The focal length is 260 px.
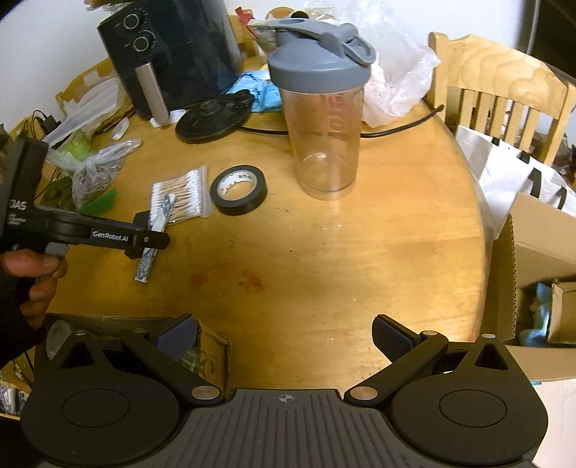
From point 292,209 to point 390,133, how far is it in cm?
17.9

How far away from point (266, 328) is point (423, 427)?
0.692 ft

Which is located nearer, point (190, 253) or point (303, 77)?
point (303, 77)

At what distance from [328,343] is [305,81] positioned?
0.214 metres

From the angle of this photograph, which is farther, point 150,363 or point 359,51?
point 359,51

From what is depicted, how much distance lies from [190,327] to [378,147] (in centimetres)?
33.7

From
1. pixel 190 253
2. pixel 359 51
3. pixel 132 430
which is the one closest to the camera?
pixel 132 430

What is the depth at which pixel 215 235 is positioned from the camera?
1.017 feet

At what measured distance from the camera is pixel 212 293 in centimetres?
27.2

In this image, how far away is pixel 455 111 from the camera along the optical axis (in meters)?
0.338

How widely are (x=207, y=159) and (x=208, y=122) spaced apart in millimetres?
82

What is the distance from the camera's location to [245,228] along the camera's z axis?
308 millimetres

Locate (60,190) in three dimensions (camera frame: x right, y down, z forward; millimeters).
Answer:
(-483, -111, 407)

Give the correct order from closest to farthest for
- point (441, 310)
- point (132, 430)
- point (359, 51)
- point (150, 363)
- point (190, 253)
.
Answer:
point (132, 430) → point (150, 363) → point (359, 51) → point (441, 310) → point (190, 253)

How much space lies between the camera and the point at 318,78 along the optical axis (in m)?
0.167

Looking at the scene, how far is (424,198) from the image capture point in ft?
0.921

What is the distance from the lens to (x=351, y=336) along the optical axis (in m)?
0.219

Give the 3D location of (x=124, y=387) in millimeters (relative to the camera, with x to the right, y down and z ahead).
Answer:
(-39, 35, 49)

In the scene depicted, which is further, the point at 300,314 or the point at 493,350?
the point at 300,314

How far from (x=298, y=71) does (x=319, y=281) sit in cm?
18.6

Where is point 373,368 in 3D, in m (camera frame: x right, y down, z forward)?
(0.073, 0.106, 0.200)

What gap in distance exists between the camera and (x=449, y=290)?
22.0 centimetres

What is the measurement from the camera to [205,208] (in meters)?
0.330
